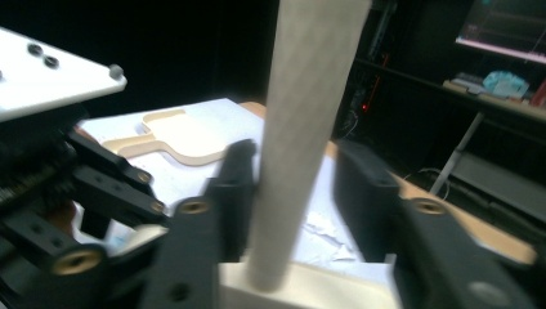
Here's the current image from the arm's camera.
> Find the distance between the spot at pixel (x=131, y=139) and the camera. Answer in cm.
Approximately 42.7 cm.
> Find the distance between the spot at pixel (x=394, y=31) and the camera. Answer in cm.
Approximately 170.4 cm.
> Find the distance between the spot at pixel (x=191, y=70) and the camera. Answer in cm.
Approximately 124.8 cm.
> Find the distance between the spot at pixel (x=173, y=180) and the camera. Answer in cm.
Approximately 38.7 cm.
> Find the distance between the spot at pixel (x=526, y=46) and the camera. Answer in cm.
Approximately 128.0 cm.
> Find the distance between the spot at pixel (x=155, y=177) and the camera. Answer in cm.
Approximately 38.7 cm.
